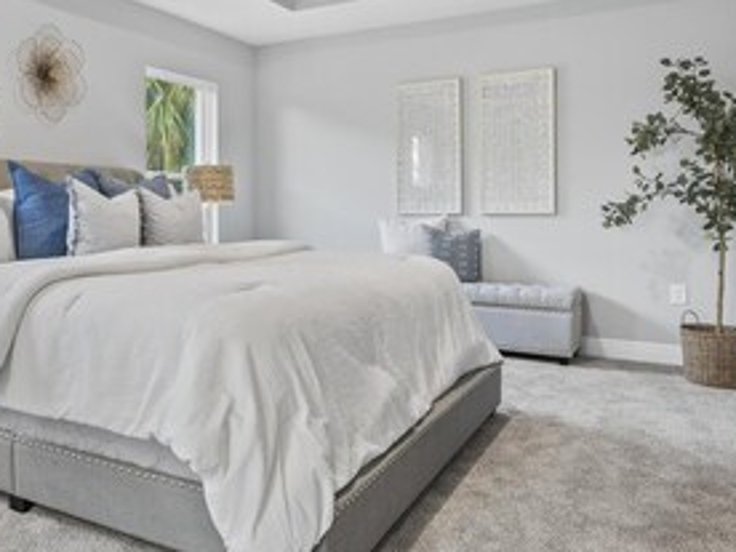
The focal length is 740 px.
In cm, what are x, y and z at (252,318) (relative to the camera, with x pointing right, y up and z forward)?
(-33, -11, 201)

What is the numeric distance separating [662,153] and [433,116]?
1522 millimetres

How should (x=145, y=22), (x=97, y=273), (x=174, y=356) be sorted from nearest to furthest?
(x=174, y=356), (x=97, y=273), (x=145, y=22)

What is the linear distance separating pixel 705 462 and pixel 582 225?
2376 mm

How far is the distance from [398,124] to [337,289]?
3.50m

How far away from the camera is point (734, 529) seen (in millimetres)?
2663

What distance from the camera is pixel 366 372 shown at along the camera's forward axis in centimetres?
241

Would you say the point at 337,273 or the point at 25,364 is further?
the point at 337,273

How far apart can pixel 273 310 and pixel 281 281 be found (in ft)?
1.48

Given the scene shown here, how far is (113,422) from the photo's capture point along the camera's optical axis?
206cm

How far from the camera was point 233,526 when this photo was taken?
188 cm

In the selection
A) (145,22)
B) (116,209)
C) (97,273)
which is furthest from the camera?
(145,22)

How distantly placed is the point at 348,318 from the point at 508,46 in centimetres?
367

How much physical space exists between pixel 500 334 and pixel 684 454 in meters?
1.84

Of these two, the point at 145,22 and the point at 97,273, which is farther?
the point at 145,22

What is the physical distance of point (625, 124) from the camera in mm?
5246

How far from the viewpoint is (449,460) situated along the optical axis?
3.02 metres

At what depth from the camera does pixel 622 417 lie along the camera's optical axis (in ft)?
12.7

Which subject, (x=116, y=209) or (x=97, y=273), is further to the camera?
(x=116, y=209)

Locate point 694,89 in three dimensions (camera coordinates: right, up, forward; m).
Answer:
(1.85, 1.13, 4.73)

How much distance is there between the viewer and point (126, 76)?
4686 mm

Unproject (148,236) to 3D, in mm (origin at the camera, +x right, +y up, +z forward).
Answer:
(-1161, 208, 3695)

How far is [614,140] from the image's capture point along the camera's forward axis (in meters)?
5.28
